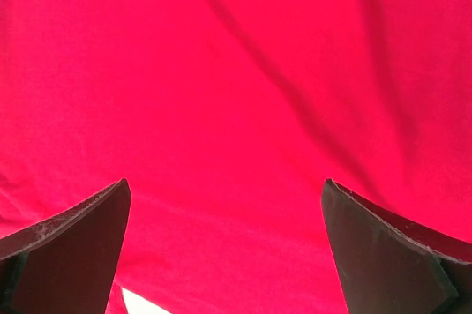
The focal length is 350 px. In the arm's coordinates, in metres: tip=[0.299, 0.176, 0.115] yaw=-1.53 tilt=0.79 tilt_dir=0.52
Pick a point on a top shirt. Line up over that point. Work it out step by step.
Top shirt: at (227, 71)
Going straight down, the gripper lands at: (286, 148)
Gap right in the image ≈ -0.044 m
Gap up in the image ≈ 0.054 m
Image right, in the arm's axes = (cos(yaw), sin(yaw)) = (cos(-1.53), sin(-1.53)) = (0.041, -0.999)
Image up, in the arm's axes = (-sin(yaw), cos(yaw)) = (0.999, 0.041)
Move = gap right × image right + gap up × image up = -0.044 × (0.041, -0.999) + 0.054 × (0.999, 0.041) = (0.052, 0.046) m
Target = tip + move = (0.299, 0.176) + (0.052, 0.046) = (0.351, 0.222) m
Length of the move = √(0.052² + 0.046²) = 0.069 m
Lined up before the move (within 0.02 m)? 0.069 ≥ 0.02, so no
